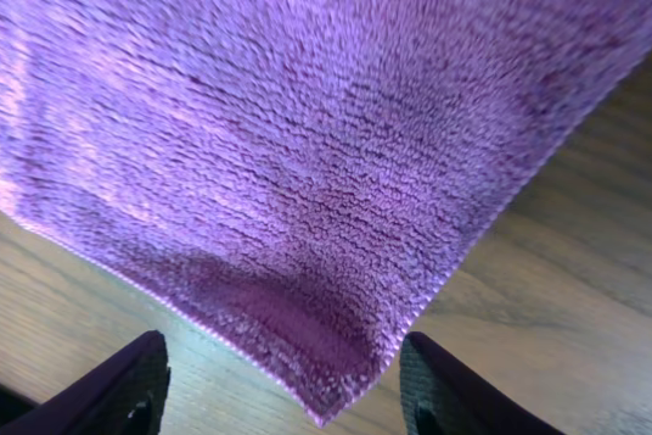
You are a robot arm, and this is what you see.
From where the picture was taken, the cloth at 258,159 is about 116 millimetres away.
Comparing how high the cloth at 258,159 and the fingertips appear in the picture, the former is higher.
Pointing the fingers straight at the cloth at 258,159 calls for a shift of 6 millimetres to the left and 38 millimetres up.
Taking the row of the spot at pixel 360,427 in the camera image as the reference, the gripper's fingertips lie above it.
